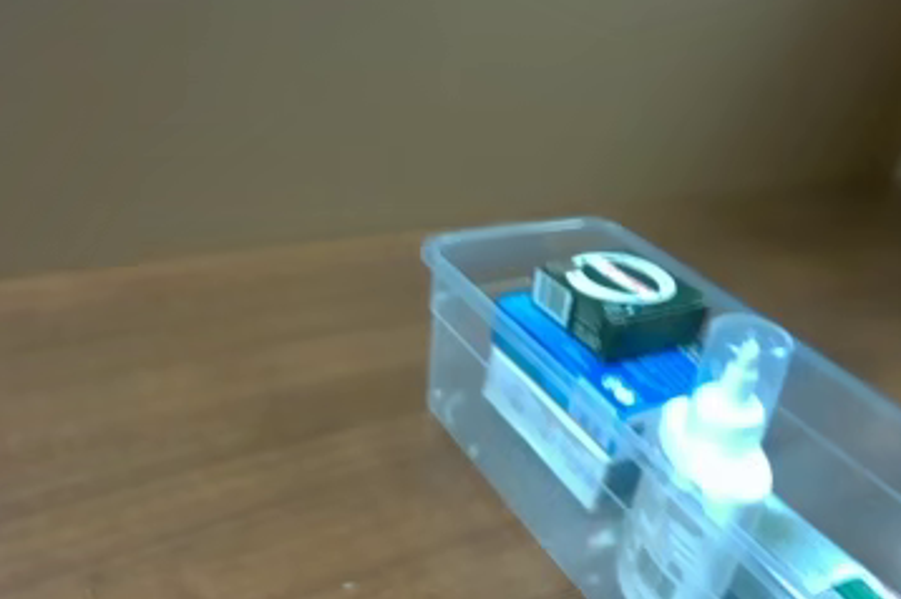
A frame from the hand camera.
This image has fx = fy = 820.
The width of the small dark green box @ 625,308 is 8 cm.
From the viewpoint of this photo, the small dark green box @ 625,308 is 39 cm away.
